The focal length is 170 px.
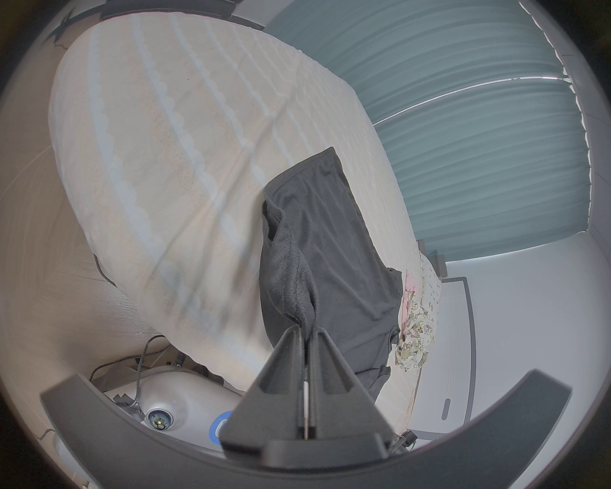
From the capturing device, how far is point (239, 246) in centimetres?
16.6

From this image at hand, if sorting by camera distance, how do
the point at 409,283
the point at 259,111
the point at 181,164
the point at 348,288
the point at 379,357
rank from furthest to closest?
the point at 409,283 > the point at 379,357 > the point at 348,288 > the point at 259,111 > the point at 181,164

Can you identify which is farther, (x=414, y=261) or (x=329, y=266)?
(x=414, y=261)

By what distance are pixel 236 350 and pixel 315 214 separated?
0.216 metres

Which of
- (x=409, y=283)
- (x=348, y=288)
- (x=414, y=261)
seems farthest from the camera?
(x=414, y=261)

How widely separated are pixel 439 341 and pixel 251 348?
164.3 cm

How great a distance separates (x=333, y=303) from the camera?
0.894 ft

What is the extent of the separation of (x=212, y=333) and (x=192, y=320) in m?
0.023

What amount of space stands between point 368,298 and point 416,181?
1.527 meters

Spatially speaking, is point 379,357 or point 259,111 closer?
point 259,111

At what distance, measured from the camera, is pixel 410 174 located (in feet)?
4.371

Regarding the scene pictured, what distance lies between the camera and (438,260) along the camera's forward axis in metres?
1.568

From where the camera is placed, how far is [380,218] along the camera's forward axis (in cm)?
54.7

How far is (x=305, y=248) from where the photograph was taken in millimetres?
233

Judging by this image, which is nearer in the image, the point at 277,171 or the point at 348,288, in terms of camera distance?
the point at 277,171

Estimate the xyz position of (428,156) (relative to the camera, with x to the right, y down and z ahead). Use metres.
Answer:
(1.098, -0.791, 1.150)

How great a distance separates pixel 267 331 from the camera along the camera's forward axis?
168 millimetres

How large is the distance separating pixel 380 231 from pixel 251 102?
1.640 feet

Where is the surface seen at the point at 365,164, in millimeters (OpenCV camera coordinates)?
(221, -296, 550)

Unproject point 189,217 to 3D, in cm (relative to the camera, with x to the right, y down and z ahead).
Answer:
(-10.7, -2.5, 13.3)

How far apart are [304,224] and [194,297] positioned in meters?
0.170

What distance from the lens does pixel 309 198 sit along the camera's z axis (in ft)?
0.853

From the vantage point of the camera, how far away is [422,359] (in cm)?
54.1
